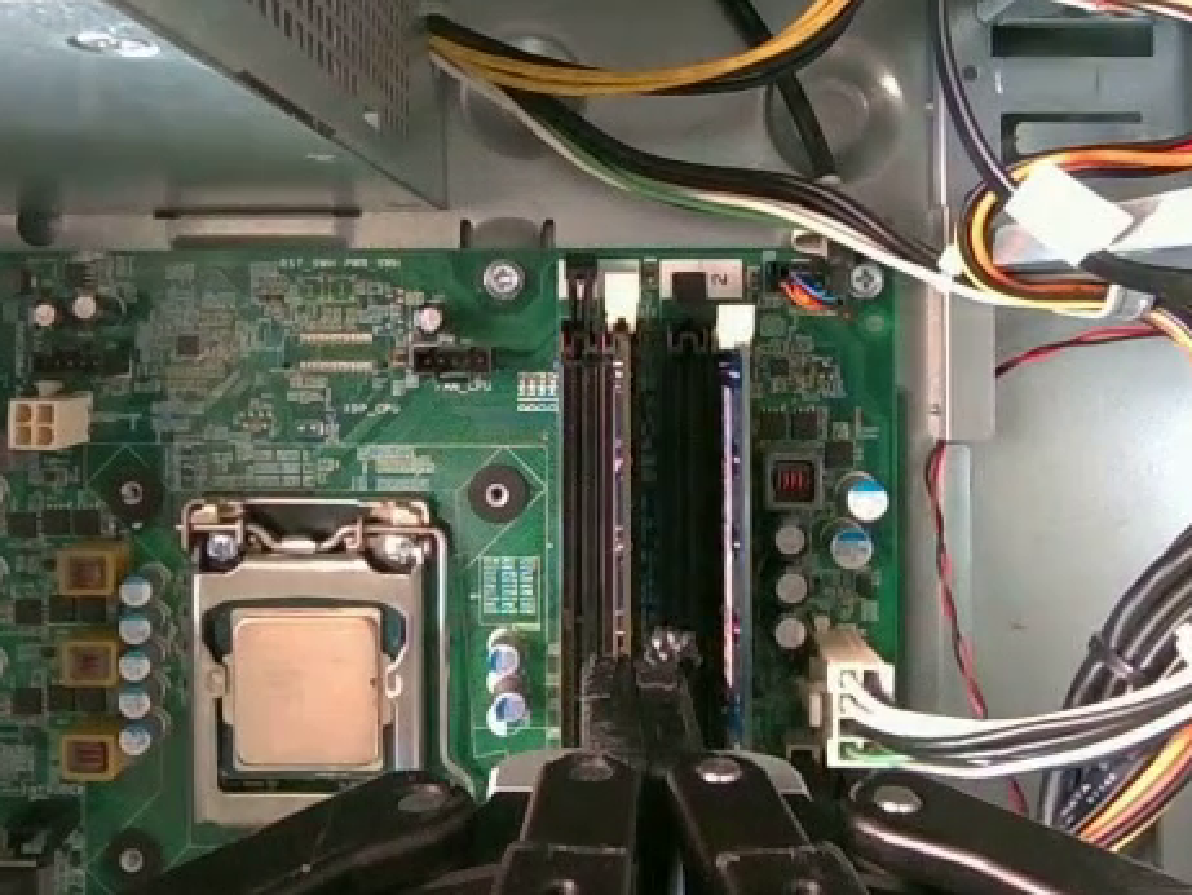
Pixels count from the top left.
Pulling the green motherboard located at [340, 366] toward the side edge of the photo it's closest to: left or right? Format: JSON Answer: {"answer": "left"}
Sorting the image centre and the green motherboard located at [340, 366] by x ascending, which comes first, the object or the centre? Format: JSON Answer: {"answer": "the object"}
